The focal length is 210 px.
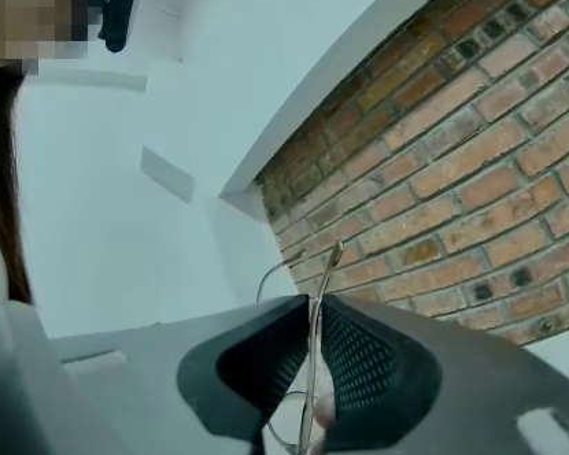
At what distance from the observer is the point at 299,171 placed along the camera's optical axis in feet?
1.986

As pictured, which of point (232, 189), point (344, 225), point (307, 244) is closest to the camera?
point (344, 225)

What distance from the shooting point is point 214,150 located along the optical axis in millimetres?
646

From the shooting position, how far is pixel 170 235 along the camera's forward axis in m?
0.636

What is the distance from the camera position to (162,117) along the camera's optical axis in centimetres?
70.0

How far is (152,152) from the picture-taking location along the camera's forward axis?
0.623m

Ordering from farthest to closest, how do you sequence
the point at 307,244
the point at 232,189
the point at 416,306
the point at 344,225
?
the point at 232,189 > the point at 307,244 > the point at 344,225 > the point at 416,306

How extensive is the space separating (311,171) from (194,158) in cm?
42.3

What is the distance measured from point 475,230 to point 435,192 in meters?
0.106

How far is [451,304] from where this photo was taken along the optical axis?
1.090ft

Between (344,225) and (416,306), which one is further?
(344,225)

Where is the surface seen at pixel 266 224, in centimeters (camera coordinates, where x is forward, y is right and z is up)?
(76.1, -6.5, 1.2)

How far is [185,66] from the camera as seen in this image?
779mm

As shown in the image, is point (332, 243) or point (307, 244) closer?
point (332, 243)

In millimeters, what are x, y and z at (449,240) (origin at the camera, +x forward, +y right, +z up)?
(323, 311, -35)

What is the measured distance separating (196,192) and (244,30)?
54.3 cm

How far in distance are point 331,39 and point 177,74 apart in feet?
2.805

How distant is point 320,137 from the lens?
522 millimetres

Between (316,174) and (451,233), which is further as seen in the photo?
(316,174)

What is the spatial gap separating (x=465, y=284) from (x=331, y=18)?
585 mm

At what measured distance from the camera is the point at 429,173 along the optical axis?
0.330 meters

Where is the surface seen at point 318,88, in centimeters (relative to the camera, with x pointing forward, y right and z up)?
(39.2, 6.8, 30.9)

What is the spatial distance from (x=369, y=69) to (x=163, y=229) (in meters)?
0.739
